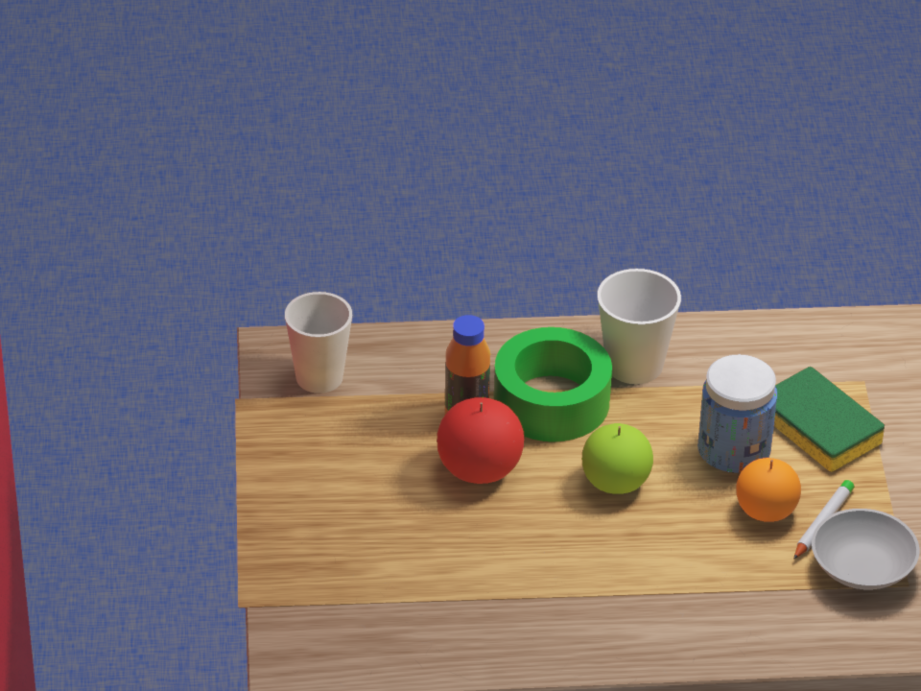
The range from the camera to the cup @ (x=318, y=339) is 10.8 ft.
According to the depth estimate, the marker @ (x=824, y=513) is 10.5 ft from the camera.
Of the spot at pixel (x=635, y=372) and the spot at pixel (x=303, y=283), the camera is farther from the spot at pixel (x=303, y=283).
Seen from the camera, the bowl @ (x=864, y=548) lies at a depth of 10.5 ft.
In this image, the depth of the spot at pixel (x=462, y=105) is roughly 16.1 ft.
